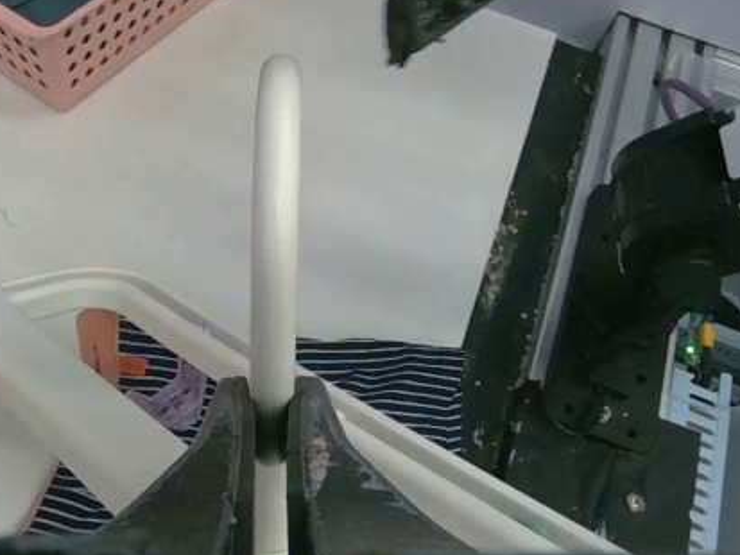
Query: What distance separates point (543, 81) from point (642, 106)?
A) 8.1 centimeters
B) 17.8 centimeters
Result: A
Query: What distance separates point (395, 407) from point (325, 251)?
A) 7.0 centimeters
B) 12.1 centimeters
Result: B
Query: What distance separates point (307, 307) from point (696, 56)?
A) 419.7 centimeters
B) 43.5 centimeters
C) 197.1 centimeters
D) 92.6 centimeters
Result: B
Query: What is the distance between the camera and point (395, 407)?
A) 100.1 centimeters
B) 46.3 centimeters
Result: B
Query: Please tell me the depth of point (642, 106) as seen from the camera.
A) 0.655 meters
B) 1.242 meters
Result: A
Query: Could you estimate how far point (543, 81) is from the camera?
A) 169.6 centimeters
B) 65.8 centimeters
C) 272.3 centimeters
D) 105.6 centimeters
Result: B
